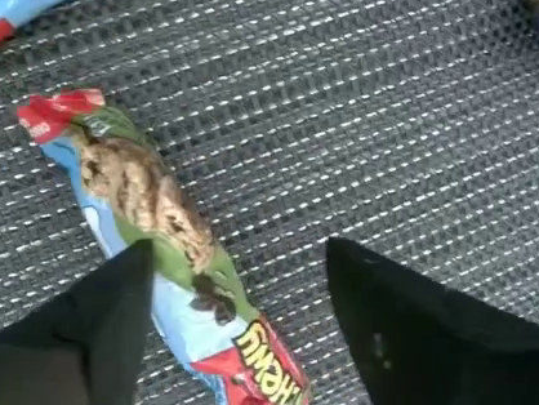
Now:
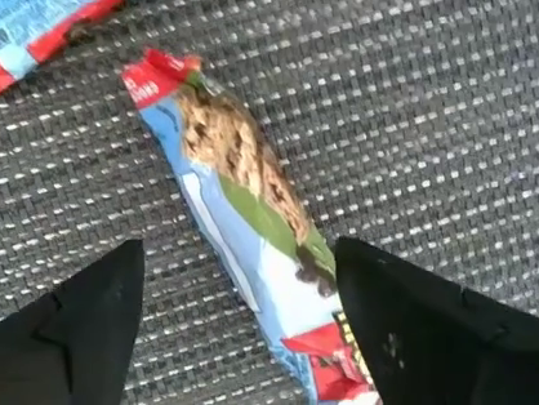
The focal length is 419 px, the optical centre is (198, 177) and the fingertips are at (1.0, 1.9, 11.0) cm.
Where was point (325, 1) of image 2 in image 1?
[221, 24]
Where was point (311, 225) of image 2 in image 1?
[217, 248]
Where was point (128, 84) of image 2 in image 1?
[22, 123]
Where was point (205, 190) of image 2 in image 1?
[103, 223]
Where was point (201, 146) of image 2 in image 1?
[96, 182]
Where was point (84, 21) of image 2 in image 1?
out of view
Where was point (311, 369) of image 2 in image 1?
[224, 387]
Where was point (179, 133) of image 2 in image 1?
[78, 167]
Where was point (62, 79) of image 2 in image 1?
out of view
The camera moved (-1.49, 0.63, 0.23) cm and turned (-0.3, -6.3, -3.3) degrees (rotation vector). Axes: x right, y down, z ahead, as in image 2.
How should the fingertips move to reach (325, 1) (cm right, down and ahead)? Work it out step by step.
Same point in image 1: (221, 24)
Lens distortion: small
Without the rotation = (221, 24) rotated by (0.3, 6.3, 3.3) degrees = (277, 22)
Parallax in x = 277 − 325 = -48 px
Pixels from centre = 277 − 198 = 79 px
Depth = (focal length × move right − pixels from centre × move ahead) ÷ parallax = (419 × (-1.49) − 79 × 0.23) ÷ (-48) = (-624.31 − 18.17) ÷ (-48) = -642.48 ÷ (-48) = 13.4 cm
Right of the camera = (x − centre x) × depth ÷ focal length = (325 − 198) × 13.4 ÷ 419 = 4.1 cm
Down from the camera = (y − centre y) × depth ÷ focal length = (1 − 177) × 13.4 ÷ 419 = -5.6 cm
Offset = (right, down, depth) − fingertips = (4.1, -5.6, 13.4) − (1.0, 1.9, 11.0) = (3.1, -7.5, 2.4) cm
Between the fingers? no
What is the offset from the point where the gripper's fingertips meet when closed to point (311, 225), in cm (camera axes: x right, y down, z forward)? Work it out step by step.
Same point in image 1: (217, 248)
Lens distortion: small
Without the rotation = (217, 248) rotated by (0.3, 6.3, 3.3) degrees = (259, 249)
Parallax in x = 259 − 311 = -52 px
Pixels from centre = 259 − 198 = 61 px
Depth = (focal length × move right − pixels from centre × move ahead) ÷ parallax = (419 × (-1.49) − 61 × 0.23) ÷ (-52) = (-624.31 − 14.03) ÷ (-52) = -638.34 ÷ (-52) = 12.3 cm
Right of the camera = (x − centre x) × depth ÷ focal length = (311 − 198) × 12.3 ÷ 419 = 3.3 cm
Down from the camera = (y − centre y) × depth ÷ focal length = (225 − 177) × 12.3 ÷ 419 = 1.4 cm
Offset = (right, down, depth) − fingertips = (3.3, 1.4, 12.3) − (1.0, 1.9, 11.0) = (2.3, -0.5, 1.3) cm
Between the fingers? maybe
